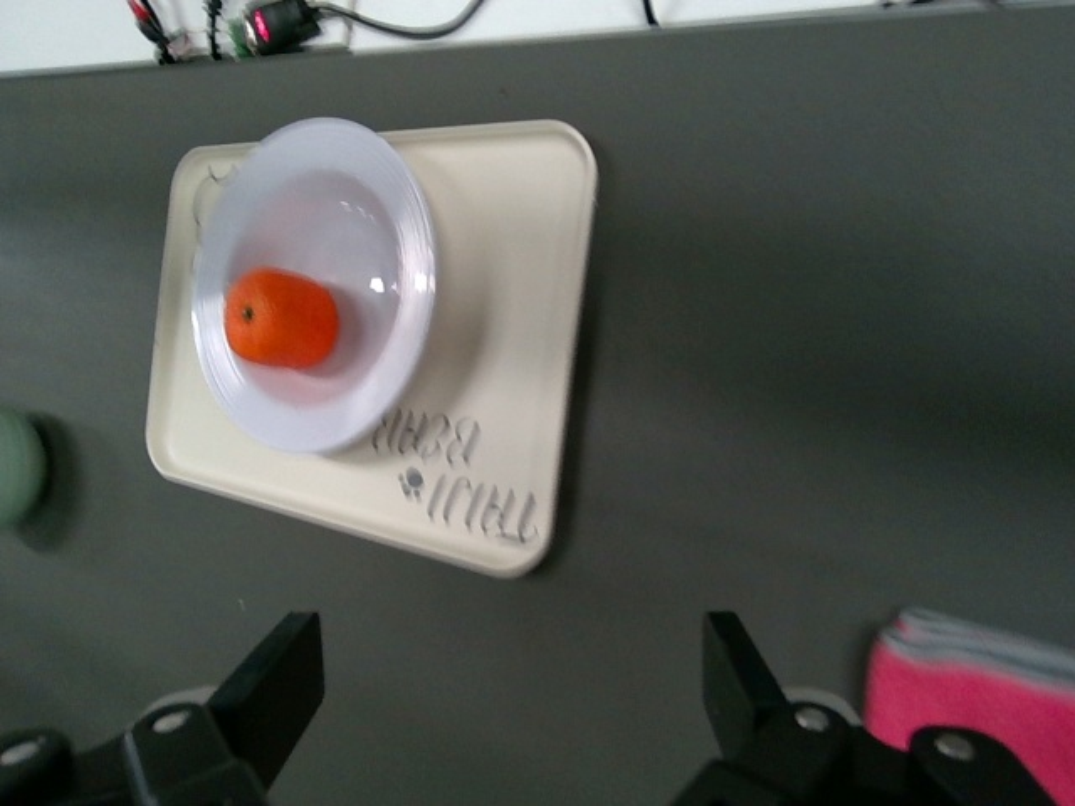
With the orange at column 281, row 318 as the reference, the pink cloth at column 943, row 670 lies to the right in the picture.
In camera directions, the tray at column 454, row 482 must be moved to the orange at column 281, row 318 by 0.111 m to the left, 0.105 m up and 0.003 m forward.
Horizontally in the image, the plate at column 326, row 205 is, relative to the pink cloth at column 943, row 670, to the left.
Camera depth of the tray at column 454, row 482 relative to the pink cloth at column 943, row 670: farther.
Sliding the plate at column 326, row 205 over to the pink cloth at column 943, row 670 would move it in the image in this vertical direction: down.
